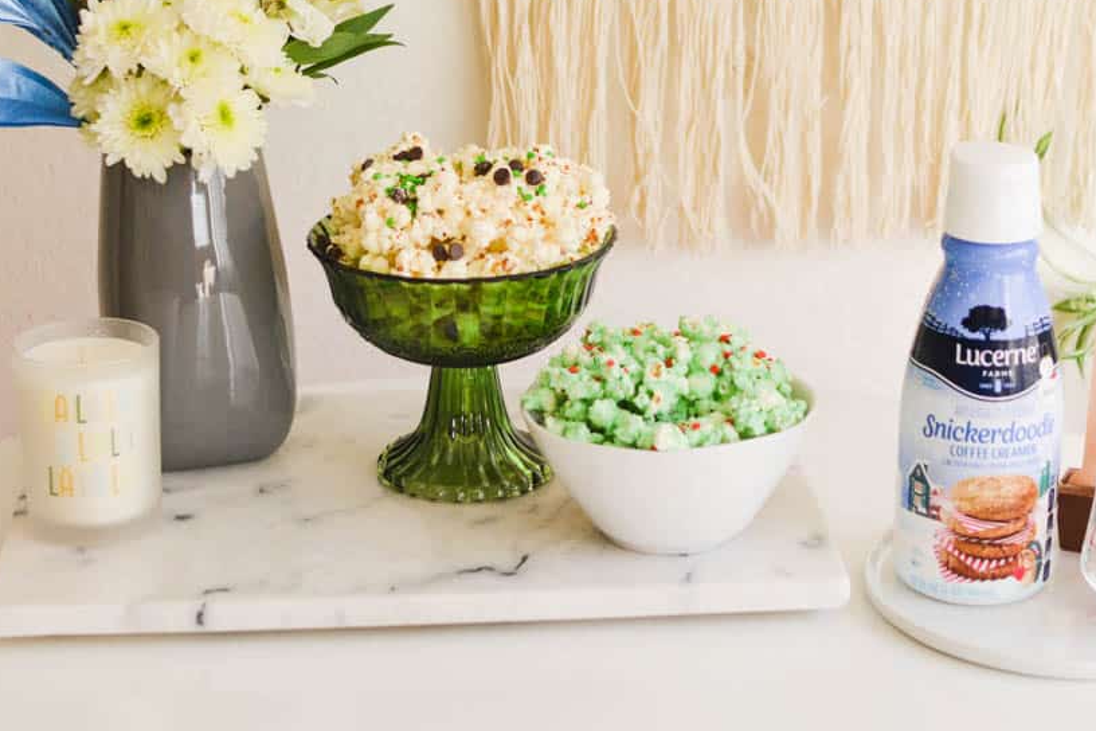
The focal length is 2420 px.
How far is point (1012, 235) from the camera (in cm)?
121.3
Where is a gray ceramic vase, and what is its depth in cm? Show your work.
Pixel: (206, 307)
Edge pixels: (169, 172), (247, 458)
Size in pixels = sqrt((247 - 169)^2 + (458 - 172)^2) = 296 px
True size ≈ 16.9 cm
Depth = focal length * true size / size in pixels = 2420 * 16.9 / 296 = 138.2 cm
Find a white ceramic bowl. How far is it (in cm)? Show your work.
Pixel: (673, 485)
Edge pixels: (570, 492), (786, 473)
Size in pixels = sqrt((786 - 570)^2 + (492 - 473)^2) = 217 px
True size ≈ 11.3 cm
Depth = focal length * true size / size in pixels = 2420 * 11.3 / 217 = 126.0 cm
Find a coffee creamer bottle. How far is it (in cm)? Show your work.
Pixel: (981, 397)
Edge pixels: (971, 601), (997, 145)
Size in pixels = sqrt((997 - 971)^2 + (601 - 145)^2) = 457 px
True size ≈ 23.1 cm
Depth = focal length * true size / size in pixels = 2420 * 23.1 / 457 = 122.3 cm
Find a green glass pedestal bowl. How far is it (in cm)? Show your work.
Pixel: (461, 364)
Edge pixels: (451, 281), (477, 500)
Size in pixels = sqrt((477 - 451)^2 + (500 - 281)^2) = 221 px
True size ≈ 12.1 cm
Depth = focal length * true size / size in pixels = 2420 * 12.1 / 221 = 132.5 cm
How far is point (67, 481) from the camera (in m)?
1.298
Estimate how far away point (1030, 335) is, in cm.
122.4
